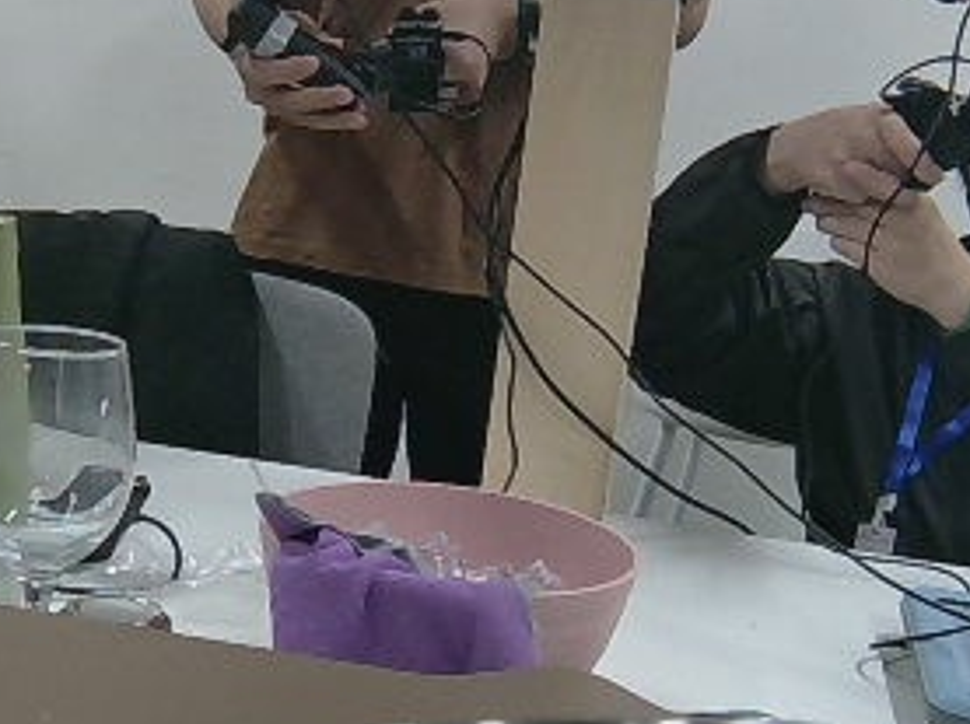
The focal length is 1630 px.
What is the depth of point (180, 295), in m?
1.413
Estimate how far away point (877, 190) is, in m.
1.237
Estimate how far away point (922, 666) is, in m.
0.947
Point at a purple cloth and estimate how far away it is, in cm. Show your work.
Pixel: (351, 599)
Endpoints: (271, 581), (533, 630)
Span in pixels = sqrt((533 - 271)**2 + (630 - 581)**2) = 267 px
True span ~ 12.3 cm
Depth = focal length * true span / span in pixels = 1630 * 12.3 / 267 = 75.1 cm
